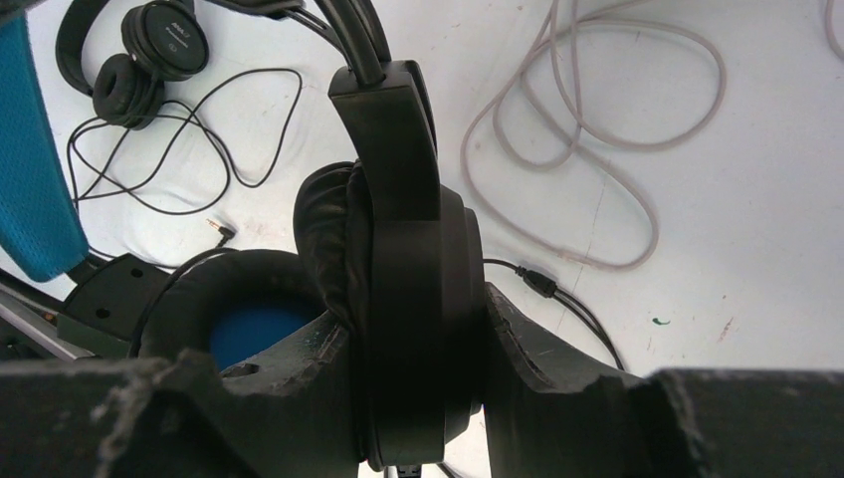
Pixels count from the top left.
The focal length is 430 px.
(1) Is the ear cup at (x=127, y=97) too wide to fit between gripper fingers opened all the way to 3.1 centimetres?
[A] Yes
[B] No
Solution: A
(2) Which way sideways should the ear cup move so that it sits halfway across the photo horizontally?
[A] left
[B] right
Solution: B
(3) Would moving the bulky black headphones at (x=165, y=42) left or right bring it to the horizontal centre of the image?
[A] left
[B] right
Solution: B
